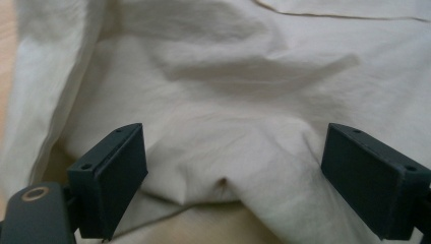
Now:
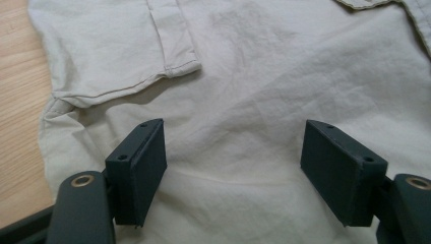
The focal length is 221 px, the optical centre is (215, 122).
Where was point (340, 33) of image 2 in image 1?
out of view
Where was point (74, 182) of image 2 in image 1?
on the gripper
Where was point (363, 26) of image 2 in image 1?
out of view
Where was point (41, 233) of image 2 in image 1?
on the gripper
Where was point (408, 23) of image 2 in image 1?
out of view
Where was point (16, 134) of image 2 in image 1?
out of view
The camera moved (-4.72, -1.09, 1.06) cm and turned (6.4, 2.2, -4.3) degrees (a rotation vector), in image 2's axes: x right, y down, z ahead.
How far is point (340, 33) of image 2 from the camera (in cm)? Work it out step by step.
Same point in image 1: out of view, so can't triangulate
Estimated depth ≈ 14.3 cm
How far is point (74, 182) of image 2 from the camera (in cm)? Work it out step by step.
Same point in image 1: it moves with the camera, so can't triangulate
Estimated depth ≈ 6.3 cm
